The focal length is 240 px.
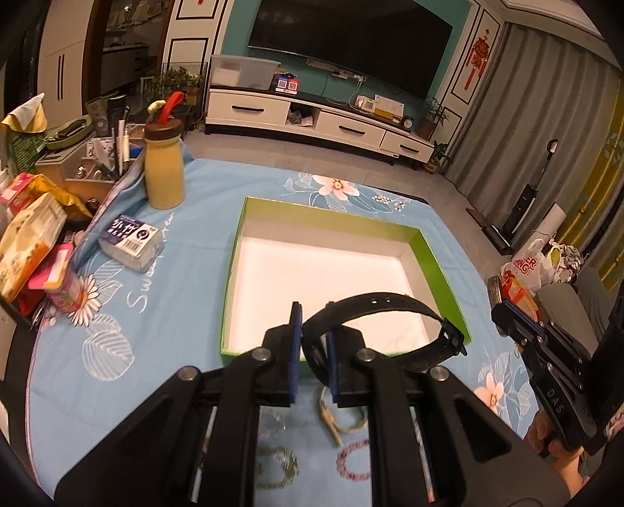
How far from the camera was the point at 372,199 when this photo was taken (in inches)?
21.61

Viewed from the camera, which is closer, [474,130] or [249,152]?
[249,152]

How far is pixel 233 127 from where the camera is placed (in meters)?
1.612

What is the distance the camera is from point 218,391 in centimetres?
6.4

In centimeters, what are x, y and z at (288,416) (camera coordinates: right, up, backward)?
(-2.4, -16.9, -19.4)

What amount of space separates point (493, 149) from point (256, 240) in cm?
268.0

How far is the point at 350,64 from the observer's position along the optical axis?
5.096 feet

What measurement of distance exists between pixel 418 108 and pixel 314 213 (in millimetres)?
2369

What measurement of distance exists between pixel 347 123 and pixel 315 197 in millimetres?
1550

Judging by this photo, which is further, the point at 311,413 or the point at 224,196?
the point at 224,196

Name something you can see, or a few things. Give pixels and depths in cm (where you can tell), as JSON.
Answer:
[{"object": "tissue pack", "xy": [131, 241], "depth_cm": 24.3}, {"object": "green box", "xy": [436, 259]}, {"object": "yellow bottle", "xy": [164, 163], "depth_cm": 29.7}, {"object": "pale watch", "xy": [337, 420], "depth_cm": 20.1}, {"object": "black watch", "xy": [384, 307], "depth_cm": 10.5}]

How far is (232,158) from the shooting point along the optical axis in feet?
4.612

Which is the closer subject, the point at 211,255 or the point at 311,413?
the point at 311,413

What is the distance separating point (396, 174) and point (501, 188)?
3.789 ft

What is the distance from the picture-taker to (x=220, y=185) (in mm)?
425

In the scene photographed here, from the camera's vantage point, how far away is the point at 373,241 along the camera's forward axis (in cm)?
37.7

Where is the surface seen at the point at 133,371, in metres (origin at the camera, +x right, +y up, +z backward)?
(-0.184, -0.128, -0.171)

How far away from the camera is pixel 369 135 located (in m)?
1.827
